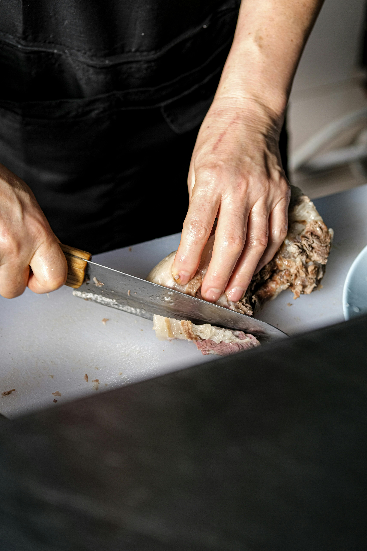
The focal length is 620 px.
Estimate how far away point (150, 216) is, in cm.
75.2
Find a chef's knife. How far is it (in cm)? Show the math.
Location: (153, 297)
Edge pixels: (69, 271), (286, 335)
Apparent size = sqrt((286 - 69)^2 + (335 - 271)^2) = 226 px
Real size ≈ 18.6 cm
Depth = focal length * real size / apparent size = 620 * 18.6 / 226 = 51.0 cm
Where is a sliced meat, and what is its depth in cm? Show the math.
Location: (277, 271)
Edge pixels: (148, 280), (332, 240)
Apparent size = sqrt((332 - 148)^2 + (280 - 240)^2) = 188 px
Real size ≈ 16.7 cm
Depth = focal length * real size / apparent size = 620 * 16.7 / 188 = 55.1 cm
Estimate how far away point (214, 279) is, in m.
0.50
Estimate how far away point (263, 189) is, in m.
0.52
